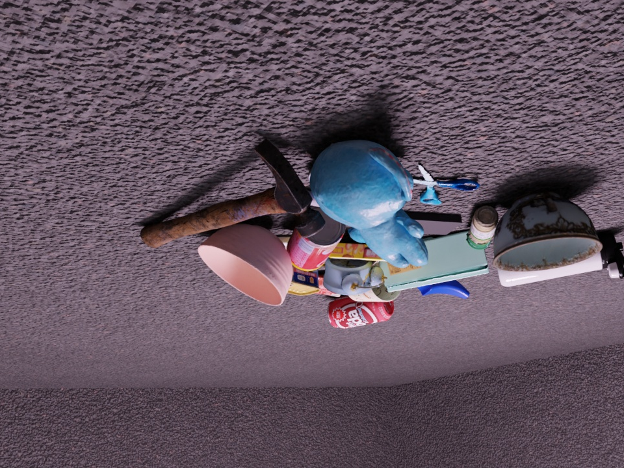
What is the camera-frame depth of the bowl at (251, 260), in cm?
90.0
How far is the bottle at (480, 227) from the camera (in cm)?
95.5
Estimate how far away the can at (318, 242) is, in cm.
89.2
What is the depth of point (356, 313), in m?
1.32
